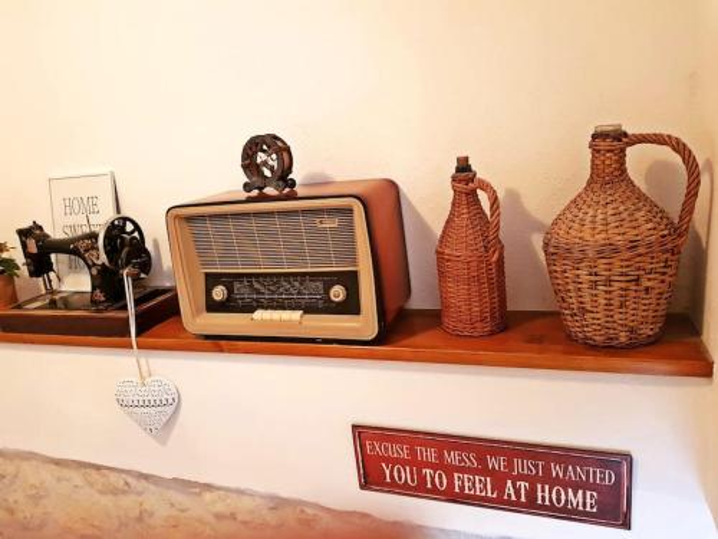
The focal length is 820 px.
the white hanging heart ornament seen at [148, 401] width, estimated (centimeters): 12
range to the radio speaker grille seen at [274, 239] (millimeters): 1757
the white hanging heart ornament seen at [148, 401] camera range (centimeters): 196
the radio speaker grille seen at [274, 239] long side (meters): 0.35
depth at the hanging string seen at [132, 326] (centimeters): 191
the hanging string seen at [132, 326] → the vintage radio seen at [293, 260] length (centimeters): 44
